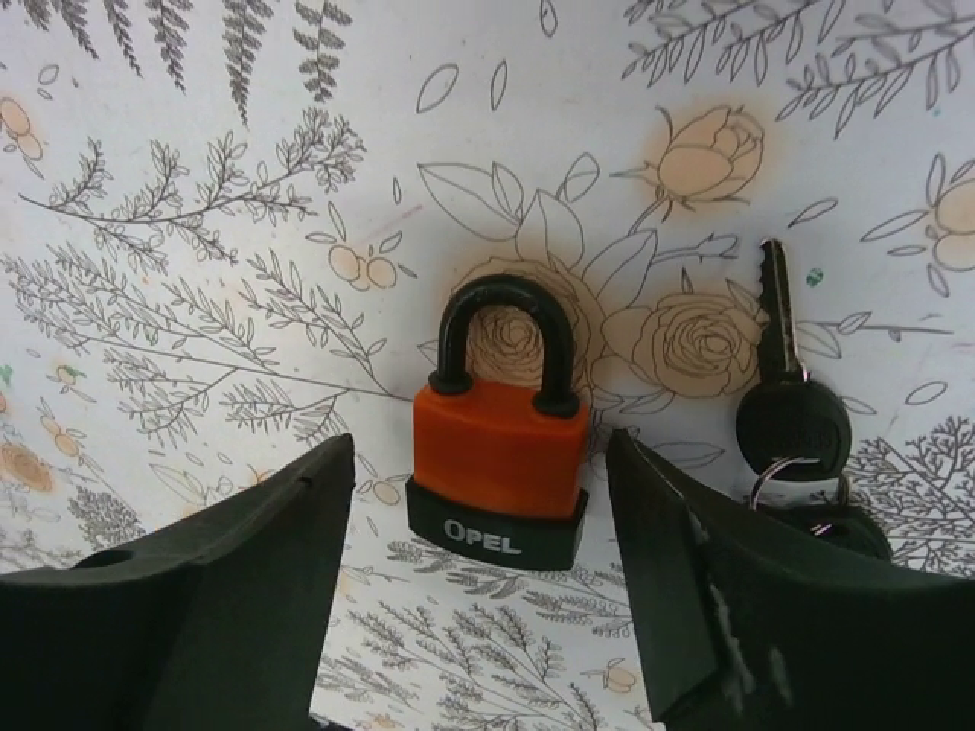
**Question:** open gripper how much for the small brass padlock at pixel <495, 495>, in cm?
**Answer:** 4.1

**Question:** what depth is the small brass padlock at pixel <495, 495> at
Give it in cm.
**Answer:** 14.4

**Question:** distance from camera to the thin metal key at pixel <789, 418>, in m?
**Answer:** 0.127

